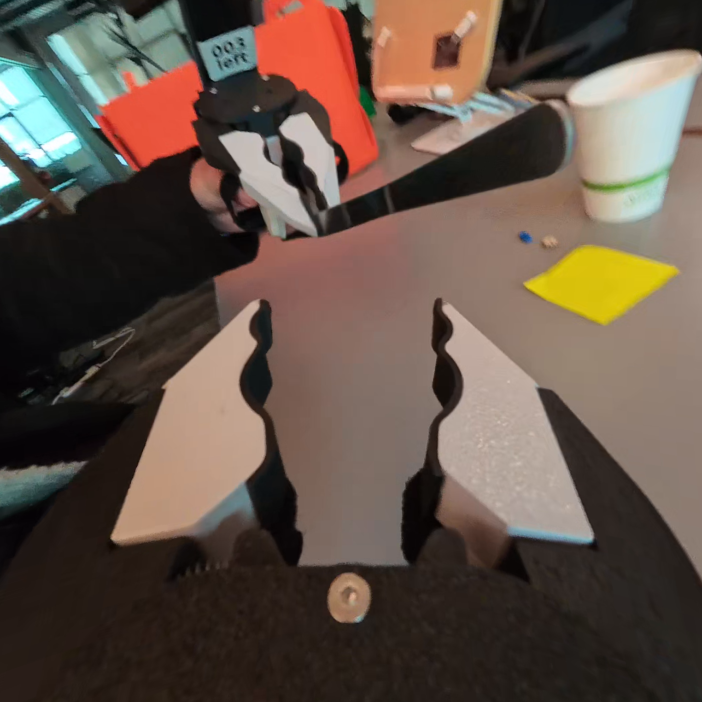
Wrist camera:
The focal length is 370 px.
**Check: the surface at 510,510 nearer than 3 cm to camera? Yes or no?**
no

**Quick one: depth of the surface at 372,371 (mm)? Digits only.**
335

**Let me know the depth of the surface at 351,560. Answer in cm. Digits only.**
22.6

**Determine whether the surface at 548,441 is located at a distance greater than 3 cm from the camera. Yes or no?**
yes

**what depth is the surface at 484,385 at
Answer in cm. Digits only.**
9.2

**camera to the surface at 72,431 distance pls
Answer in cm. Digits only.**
38.0

